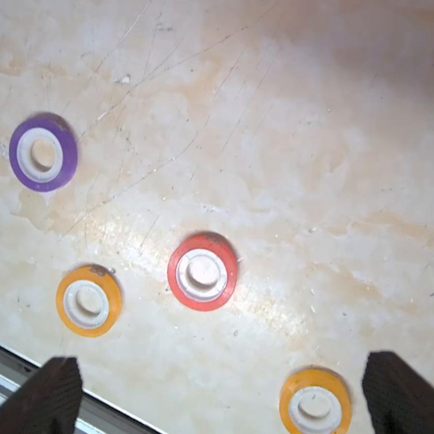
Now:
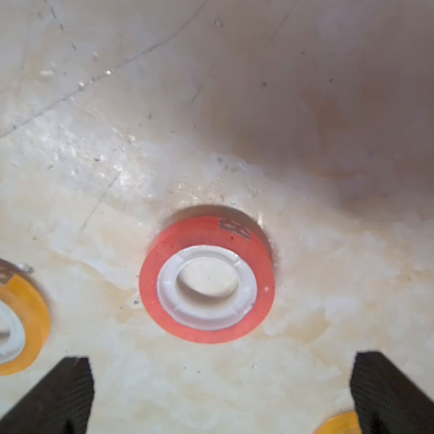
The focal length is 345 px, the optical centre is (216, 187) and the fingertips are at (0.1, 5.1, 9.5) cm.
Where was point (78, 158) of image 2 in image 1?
[140, 209]
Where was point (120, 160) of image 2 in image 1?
[159, 209]
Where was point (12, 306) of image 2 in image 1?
[104, 291]
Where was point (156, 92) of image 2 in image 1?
[174, 177]
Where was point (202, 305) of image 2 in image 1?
[201, 289]
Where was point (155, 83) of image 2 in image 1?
[174, 173]
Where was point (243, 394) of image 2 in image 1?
[231, 357]
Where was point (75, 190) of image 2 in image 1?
[138, 225]
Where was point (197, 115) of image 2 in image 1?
[193, 186]
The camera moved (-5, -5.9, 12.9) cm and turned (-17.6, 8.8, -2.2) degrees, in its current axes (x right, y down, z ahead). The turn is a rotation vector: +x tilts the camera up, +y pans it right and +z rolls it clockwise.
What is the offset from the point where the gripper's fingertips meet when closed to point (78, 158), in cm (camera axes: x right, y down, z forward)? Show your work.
Same point in image 1: (140, 209)
Lens distortion: small
Without the rotation = (140, 209) rotated by (17.6, -8.8, 2.2) degrees = (80, 95)
Shift in y = 95 − 158 = -63 px
Pixels from centre = 95 − 187 = -92 px
Depth = (focal length × move down − pixels from centre × move ahead) ÷ shift = (345 × (-5.9) − (-92) × 12.9) ÷ (-63) = (-2035.5 − (-1186.8)) ÷ (-63) = -848.7 ÷ (-63) = 13.5 cm
Right of the camera = (x − centre x) × depth ÷ focal length = (78 − 216) × 13.5 ÷ 345 = -5.4 cm
Down from the camera = (y − centre y) × depth ÷ focal length = (158 − 187) × 13.5 ÷ 345 = -1.1 cm
Offset = (right, down, depth) − fingertips = (-5.4, -1.1, 13.5) − (0.1, 5.1, 9.5) = (-5.5, -6.2, 4.0) cm
Between the fingers? no
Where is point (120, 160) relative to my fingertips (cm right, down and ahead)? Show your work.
Same point in image 1: (159, 209)
Lens distortion: small
Without the rotation = (159, 209) rotated by (17.6, -8.8, 2.2) degrees = (101, 96)
Shift in y = 96 − 160 = -64 px
Pixels from centre = 96 − 187 = -91 px
Depth = (focal length × move down − pixels from centre × move ahead) ÷ shift = (345 × (-5.9) − (-91) × 12.9) ÷ (-64) = (-2035.5 − (-1173.9)) ÷ (-64) = -861.6 ÷ (-64) = 13.5 cm
Right of the camera = (x − centre x) × depth ÷ focal length = (120 − 216) × 13.5 ÷ 345 = -3.8 cm
Down from the camera = (y − centre y) × depth ÷ focal length = (160 − 187) × 13.5 ÷ 345 = -1.1 cm
Offset = (right, down, depth) − fingertips = (-3.8, -1.1, 13.5) − (0.1, 5.1, 9.5) = (-3.9, -6.2, 4.0) cm
Between the fingers? no
